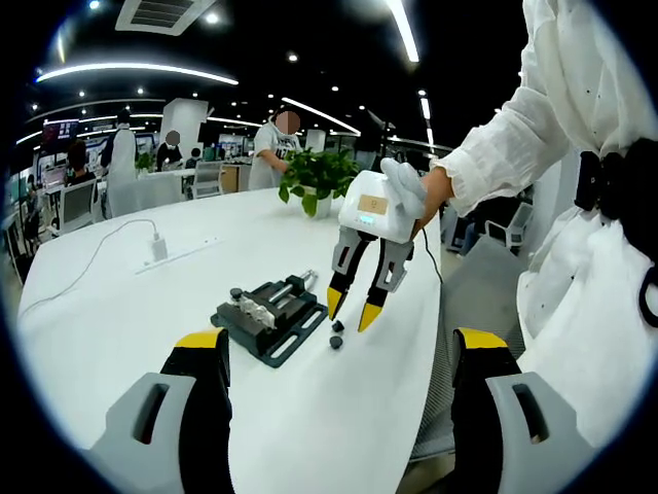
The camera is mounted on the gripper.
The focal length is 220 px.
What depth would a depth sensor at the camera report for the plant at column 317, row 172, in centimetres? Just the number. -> 81.9
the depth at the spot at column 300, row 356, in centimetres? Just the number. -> 25.5
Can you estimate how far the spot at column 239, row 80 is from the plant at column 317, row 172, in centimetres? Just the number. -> 451.0
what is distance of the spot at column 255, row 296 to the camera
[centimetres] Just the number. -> 29.3
